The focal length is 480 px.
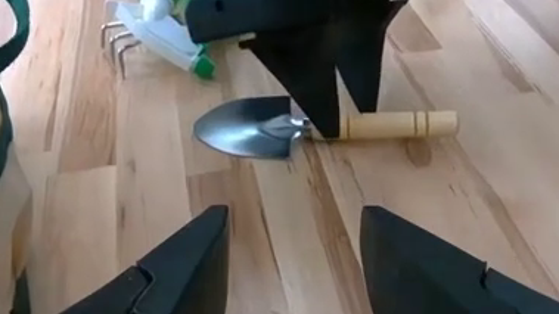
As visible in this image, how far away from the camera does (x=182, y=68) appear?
0.376 meters

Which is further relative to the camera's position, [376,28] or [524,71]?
[524,71]

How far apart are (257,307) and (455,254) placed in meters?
0.186

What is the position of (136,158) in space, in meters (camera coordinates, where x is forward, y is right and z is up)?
(0.315, -0.096, -0.001)

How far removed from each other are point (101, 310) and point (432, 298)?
4.8 centimetres

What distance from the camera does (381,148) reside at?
325 mm

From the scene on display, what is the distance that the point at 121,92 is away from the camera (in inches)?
14.05

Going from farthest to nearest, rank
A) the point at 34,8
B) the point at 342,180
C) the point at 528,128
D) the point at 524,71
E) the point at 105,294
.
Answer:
the point at 34,8
the point at 524,71
the point at 528,128
the point at 342,180
the point at 105,294

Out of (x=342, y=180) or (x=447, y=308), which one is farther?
(x=342, y=180)

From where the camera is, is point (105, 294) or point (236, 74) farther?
point (236, 74)

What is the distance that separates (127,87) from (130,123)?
0.130 ft

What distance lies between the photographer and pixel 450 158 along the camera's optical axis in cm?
32.0

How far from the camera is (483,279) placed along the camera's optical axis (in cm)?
7.2

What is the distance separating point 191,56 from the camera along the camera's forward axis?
35.8cm

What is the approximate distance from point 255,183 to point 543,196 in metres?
0.179

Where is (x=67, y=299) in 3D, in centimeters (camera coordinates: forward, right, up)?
(24.9, -11.3, -7.6)

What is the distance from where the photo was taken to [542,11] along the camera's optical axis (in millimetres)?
440

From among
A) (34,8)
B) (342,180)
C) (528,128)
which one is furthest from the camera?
(34,8)

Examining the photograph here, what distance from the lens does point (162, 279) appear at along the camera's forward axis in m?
0.070

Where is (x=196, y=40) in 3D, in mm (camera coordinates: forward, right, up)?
(239, -42, 59)

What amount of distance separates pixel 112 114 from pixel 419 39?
257 mm

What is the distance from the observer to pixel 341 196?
0.298 meters

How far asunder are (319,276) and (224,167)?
3.73 inches
